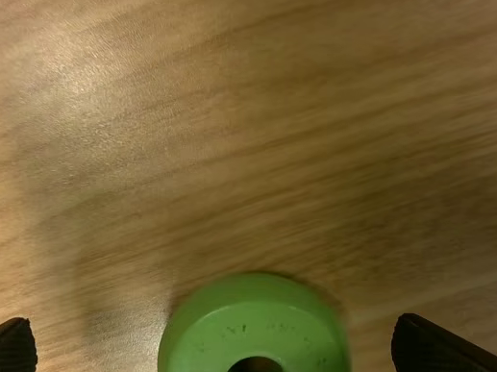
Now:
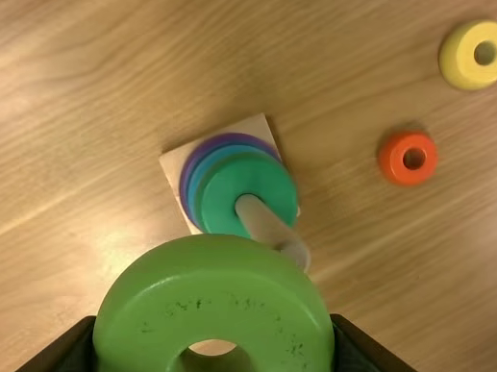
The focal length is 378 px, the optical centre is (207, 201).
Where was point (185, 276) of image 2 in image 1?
moved
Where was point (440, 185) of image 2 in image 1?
out of view
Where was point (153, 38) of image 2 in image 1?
out of view
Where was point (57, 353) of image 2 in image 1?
on the gripper
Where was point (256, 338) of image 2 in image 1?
moved
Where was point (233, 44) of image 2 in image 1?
out of view
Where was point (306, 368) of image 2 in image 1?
moved
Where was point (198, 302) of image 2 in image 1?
moved
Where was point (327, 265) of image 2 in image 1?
out of view
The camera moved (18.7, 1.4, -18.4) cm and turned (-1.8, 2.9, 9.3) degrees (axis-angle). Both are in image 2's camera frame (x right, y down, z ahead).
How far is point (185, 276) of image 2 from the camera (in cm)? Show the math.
Match in image 1: it moved, so can't triangulate
Depth by eye ≈ 7.3 cm
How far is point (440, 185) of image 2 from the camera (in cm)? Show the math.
Match in image 1: out of view, so can't triangulate
Depth by eye ≈ 31.0 cm
